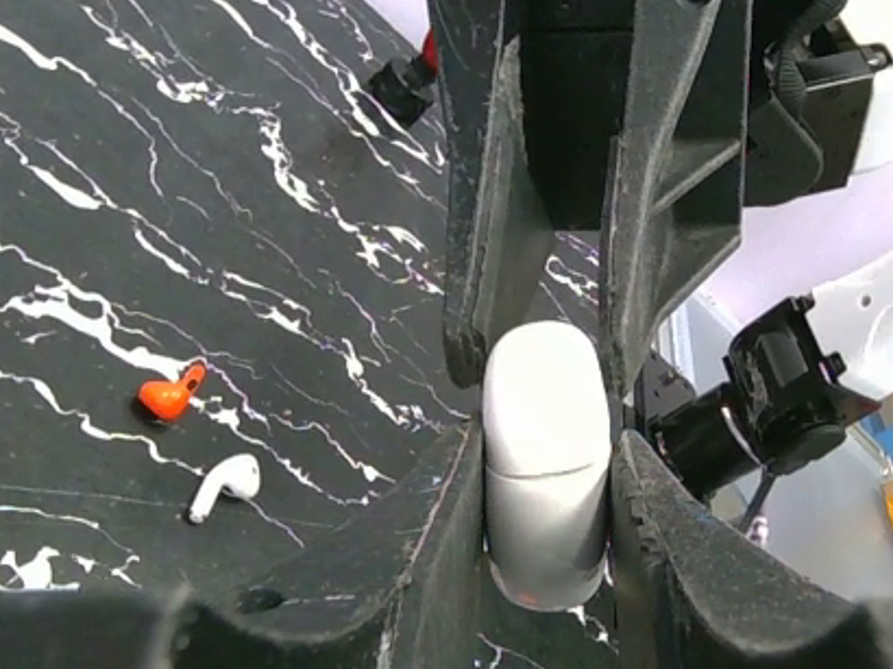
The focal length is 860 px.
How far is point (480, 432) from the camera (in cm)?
13.9
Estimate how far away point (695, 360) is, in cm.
74.1
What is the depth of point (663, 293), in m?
0.181
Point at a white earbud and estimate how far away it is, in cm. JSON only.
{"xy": [236, 478], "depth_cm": 31.7}
